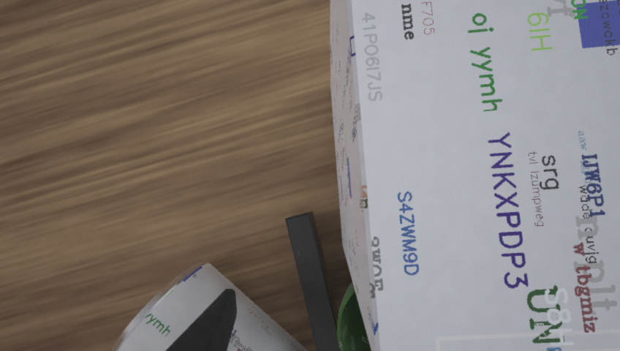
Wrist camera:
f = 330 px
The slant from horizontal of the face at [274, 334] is 80 deg.
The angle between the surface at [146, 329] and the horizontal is 9 deg.
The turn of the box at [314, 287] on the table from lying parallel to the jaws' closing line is 76 deg.
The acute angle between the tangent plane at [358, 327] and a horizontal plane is 79 deg.
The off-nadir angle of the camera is 6 deg.
